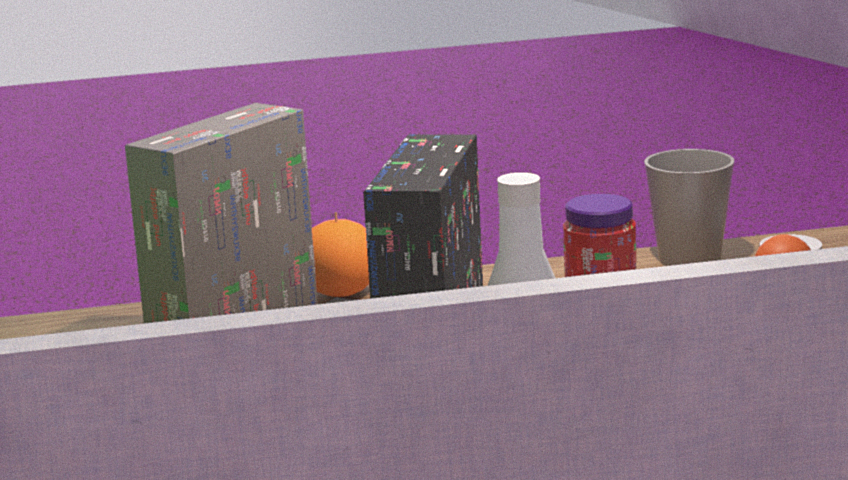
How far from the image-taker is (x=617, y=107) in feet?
16.767

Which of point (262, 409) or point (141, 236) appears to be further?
point (141, 236)

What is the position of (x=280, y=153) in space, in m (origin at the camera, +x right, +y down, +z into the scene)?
(-0.128, -0.077, 1.589)

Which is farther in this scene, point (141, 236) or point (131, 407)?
point (141, 236)

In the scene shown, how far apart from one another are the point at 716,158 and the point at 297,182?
445mm

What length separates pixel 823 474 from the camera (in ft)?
3.057

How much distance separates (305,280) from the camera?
164.4cm

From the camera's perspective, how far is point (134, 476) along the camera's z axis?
2.831 feet

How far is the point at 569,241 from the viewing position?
5.236 feet

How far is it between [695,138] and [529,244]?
3.539 meters

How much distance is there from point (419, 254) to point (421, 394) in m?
0.429

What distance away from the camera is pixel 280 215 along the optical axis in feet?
5.256

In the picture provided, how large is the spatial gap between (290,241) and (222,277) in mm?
90

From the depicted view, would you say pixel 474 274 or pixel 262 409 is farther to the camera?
pixel 474 274

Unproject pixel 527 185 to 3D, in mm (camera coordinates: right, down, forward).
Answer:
(73, -39, 1266)

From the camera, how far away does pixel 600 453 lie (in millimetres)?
905

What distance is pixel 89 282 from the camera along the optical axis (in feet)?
12.717
